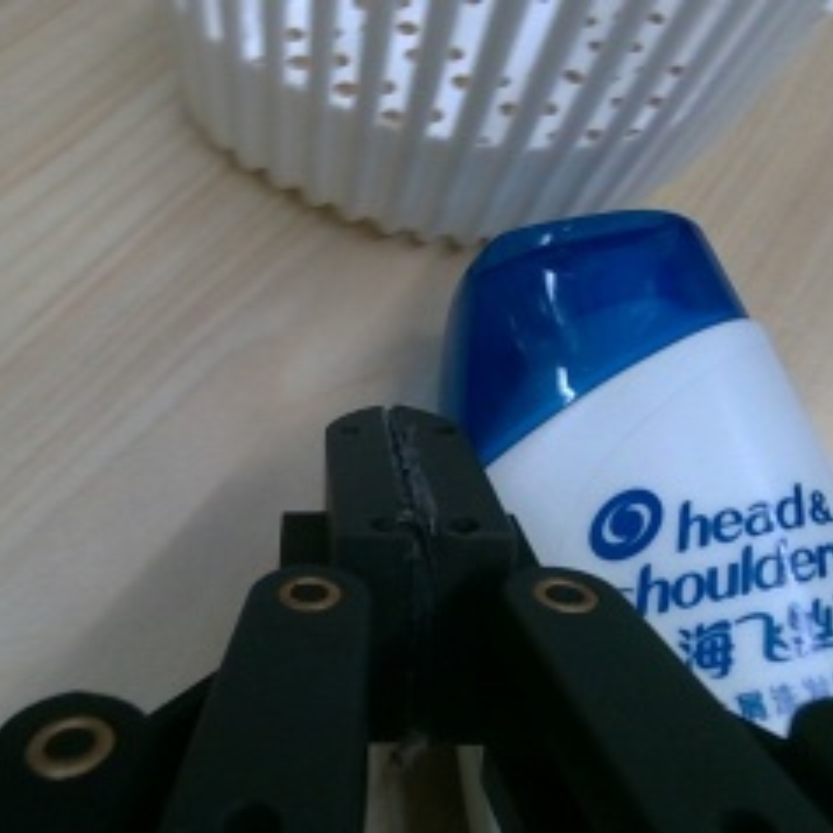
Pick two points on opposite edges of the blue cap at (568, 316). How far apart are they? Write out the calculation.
Real size: about 2.4 cm
Endpoints: (521, 232), (604, 378)
Size in pixels = sqrt((604 - 521)^2 + (378 - 232)^2) = 168 px
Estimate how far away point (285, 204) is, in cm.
14.9
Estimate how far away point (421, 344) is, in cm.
13.9
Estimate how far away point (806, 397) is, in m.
0.141
